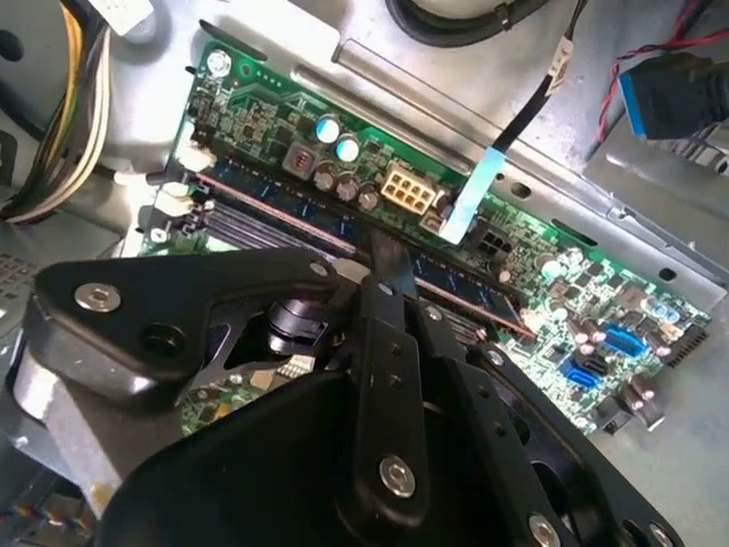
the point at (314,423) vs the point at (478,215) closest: point at (314,423)
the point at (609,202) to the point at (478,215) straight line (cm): 6.1
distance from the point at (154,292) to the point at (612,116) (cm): 18.0
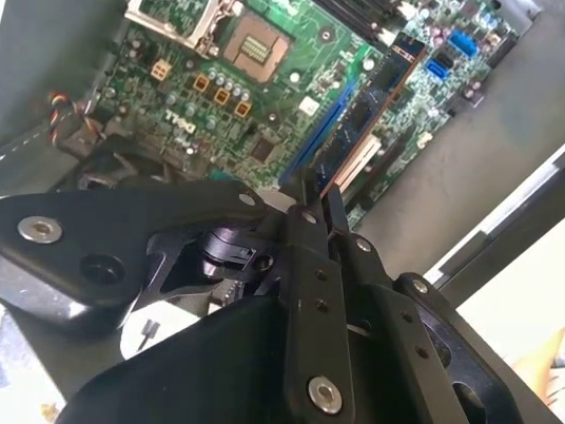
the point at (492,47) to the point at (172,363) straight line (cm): 32.9
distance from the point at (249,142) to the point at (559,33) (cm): 23.7
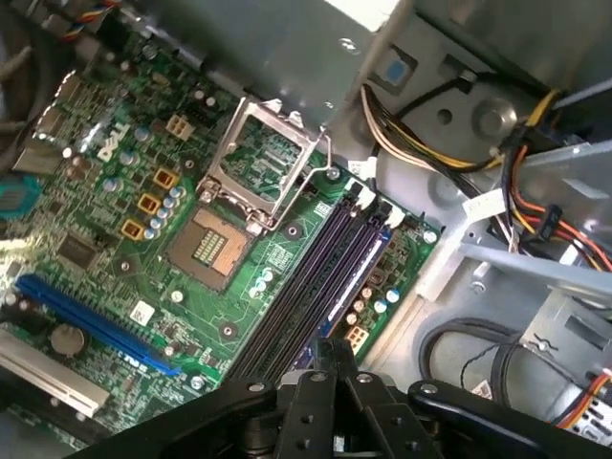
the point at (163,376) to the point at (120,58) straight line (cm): 19.7
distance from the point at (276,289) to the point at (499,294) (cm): 15.0
